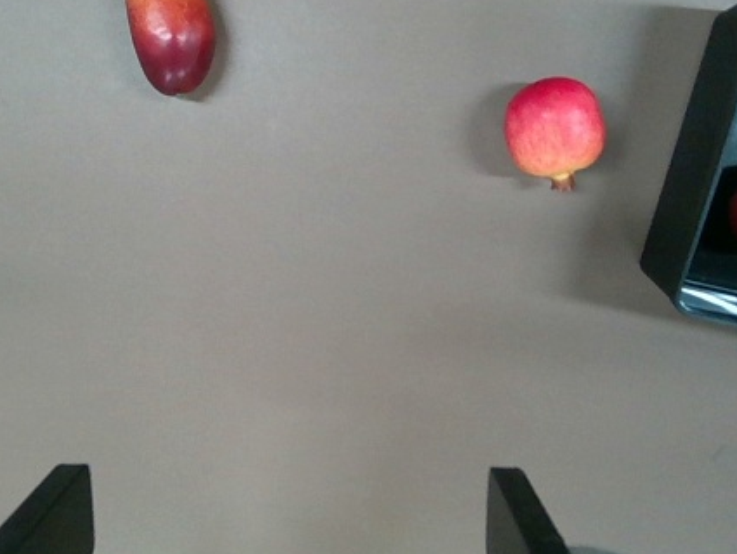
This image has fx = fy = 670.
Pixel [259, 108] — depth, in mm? 576
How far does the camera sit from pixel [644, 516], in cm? 65.1
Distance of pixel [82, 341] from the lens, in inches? 24.9
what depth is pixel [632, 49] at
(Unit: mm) 555
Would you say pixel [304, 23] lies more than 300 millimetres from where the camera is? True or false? true
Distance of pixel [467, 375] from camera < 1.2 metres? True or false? true
